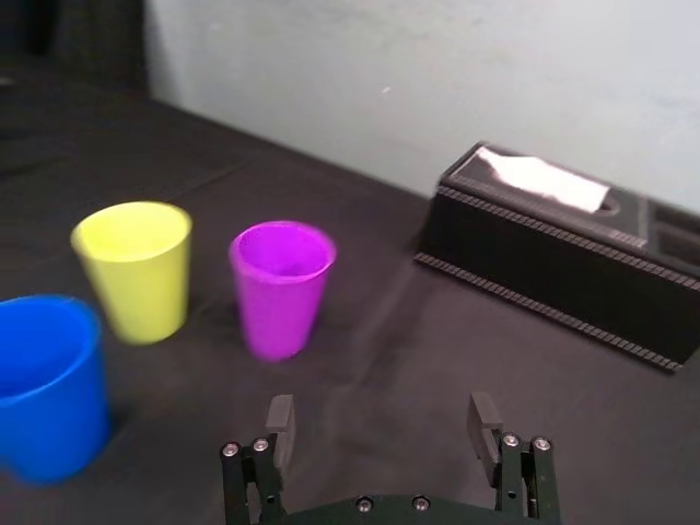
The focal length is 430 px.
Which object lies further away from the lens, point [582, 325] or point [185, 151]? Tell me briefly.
Farther: point [185, 151]

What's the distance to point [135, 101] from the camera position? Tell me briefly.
About 664 millimetres from the camera.

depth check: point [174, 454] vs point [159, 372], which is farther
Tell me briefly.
Farther: point [159, 372]

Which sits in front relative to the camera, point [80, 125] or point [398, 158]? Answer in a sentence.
Point [80, 125] sits closer.

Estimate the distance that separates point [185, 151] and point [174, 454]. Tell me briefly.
Around 420 millimetres.

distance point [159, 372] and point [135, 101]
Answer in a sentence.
It's about 545 millimetres.

